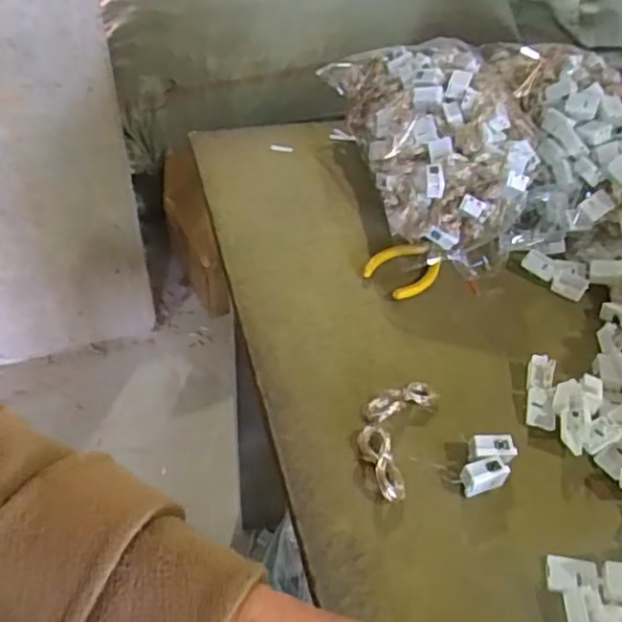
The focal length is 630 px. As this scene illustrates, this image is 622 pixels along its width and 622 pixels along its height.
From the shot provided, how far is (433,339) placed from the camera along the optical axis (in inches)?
18.42

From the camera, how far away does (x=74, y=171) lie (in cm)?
102.9

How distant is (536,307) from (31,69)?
77.8 centimetres

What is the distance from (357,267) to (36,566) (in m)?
0.340

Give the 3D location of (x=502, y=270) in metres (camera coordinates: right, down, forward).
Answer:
(0.160, -0.034, 0.525)

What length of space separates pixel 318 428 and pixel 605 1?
155.2 centimetres

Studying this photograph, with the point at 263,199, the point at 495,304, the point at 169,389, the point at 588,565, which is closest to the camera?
the point at 588,565

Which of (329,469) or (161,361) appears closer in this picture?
(329,469)

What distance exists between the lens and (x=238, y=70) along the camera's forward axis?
1.230 meters

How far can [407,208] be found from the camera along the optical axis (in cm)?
50.2

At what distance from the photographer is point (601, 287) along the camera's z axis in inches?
19.98

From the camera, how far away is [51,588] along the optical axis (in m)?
0.229

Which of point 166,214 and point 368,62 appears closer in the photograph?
point 368,62

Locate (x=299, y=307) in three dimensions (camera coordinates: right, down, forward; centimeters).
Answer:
(-0.9, -0.3, 47.8)

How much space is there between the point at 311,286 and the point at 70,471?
0.268 meters

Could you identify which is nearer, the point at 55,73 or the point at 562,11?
the point at 55,73

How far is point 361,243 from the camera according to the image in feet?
1.756

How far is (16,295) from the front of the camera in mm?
1164

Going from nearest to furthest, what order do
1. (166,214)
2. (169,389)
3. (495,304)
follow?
(495,304)
(169,389)
(166,214)

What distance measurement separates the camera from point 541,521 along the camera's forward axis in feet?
1.234

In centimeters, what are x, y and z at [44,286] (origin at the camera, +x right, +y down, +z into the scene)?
(-50.1, -4.6, 118.0)

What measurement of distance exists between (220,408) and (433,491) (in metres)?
0.902

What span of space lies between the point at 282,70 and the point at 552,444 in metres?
1.026
